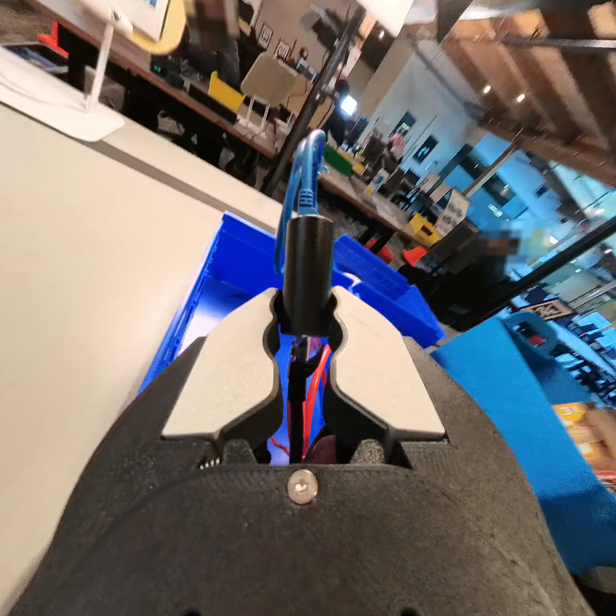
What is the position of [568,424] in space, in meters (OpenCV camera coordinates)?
(0.594, 0.265, 0.589)

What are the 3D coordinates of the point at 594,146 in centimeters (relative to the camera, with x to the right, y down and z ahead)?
(551.3, -310.9, 496.5)

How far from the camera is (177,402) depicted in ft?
0.23

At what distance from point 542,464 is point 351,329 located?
51.0 cm

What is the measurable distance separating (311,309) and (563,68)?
21.137 ft

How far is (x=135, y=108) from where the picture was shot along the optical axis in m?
1.73

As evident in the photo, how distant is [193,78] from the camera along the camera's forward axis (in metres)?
1.60

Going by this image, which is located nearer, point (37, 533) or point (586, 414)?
point (37, 533)

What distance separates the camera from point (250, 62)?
2.22 meters

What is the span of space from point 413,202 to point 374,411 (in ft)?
18.67

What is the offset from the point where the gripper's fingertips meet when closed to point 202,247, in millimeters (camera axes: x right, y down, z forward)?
(-169, -90, 273)

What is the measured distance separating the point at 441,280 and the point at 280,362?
6.394 ft

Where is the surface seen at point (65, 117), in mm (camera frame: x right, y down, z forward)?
(-397, -312, 423)

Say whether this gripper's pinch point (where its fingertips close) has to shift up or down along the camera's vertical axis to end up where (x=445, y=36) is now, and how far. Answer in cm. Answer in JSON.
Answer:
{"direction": "up", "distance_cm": 45.7}

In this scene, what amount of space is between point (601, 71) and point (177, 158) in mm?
6309

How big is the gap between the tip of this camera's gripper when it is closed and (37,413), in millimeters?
224

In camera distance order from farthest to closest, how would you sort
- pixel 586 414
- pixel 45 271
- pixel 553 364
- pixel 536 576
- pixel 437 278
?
pixel 437 278
pixel 553 364
pixel 586 414
pixel 45 271
pixel 536 576

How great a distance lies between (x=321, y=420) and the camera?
12.59 inches

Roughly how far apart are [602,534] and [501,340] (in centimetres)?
32.0

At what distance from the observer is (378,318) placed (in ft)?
0.34

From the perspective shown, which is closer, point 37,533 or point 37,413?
point 37,533

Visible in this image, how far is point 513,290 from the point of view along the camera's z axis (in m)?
1.10

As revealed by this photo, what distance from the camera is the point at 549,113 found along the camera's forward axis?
16.278ft

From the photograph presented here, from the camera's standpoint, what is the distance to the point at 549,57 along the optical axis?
13.119 feet

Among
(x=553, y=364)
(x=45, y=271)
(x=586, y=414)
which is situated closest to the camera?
(x=45, y=271)

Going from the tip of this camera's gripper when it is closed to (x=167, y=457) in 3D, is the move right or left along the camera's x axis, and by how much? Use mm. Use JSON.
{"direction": "left", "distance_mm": 31}

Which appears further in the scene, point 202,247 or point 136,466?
point 202,247
